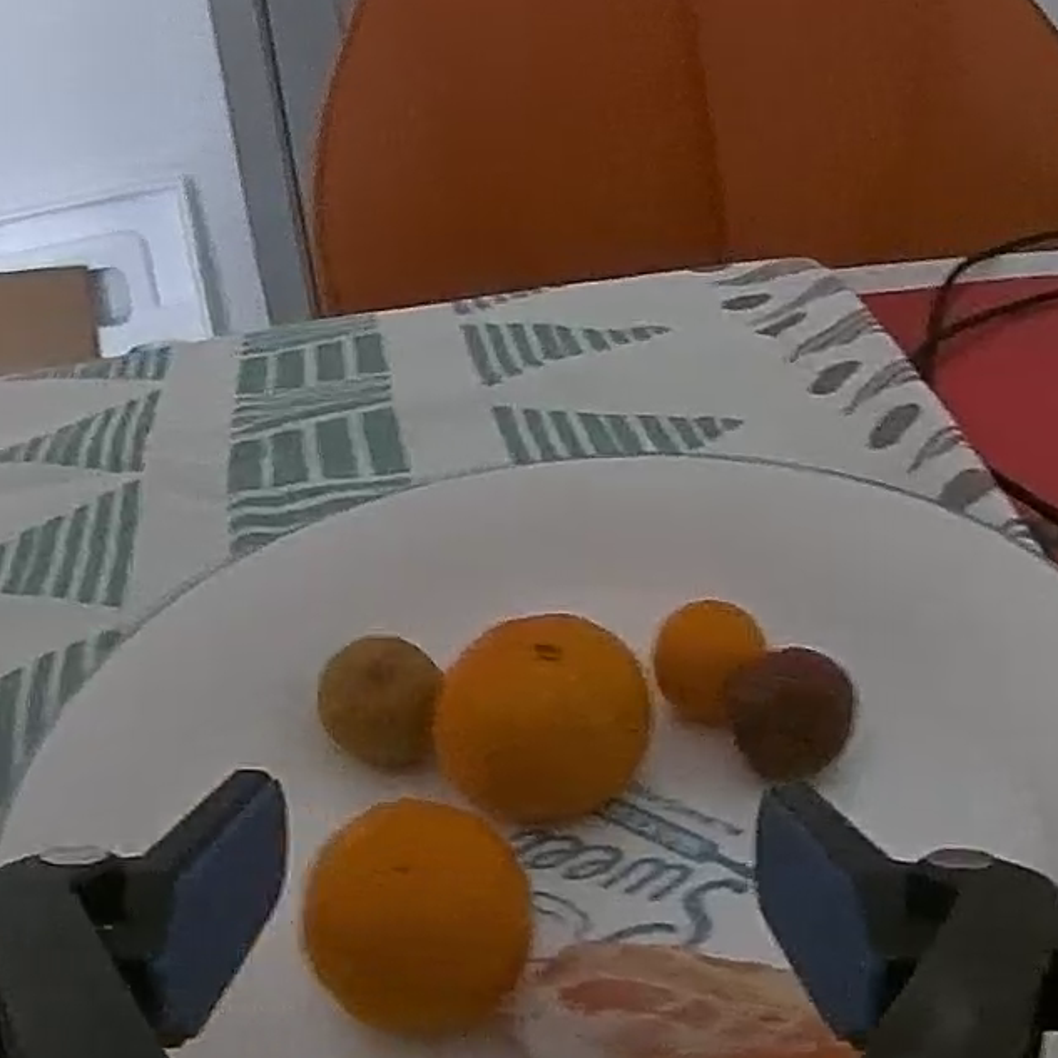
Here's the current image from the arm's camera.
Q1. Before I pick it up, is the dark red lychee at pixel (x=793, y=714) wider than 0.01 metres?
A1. yes

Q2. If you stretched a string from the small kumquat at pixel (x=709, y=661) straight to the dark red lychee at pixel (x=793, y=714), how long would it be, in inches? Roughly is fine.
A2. 1 inch

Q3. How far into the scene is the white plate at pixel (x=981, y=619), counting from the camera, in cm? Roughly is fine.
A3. 23 centimetres

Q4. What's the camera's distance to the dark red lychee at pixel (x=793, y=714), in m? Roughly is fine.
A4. 0.23 metres

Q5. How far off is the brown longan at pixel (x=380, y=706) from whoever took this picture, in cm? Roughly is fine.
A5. 24 centimetres

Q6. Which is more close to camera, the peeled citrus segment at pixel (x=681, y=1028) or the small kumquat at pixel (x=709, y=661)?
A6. the peeled citrus segment

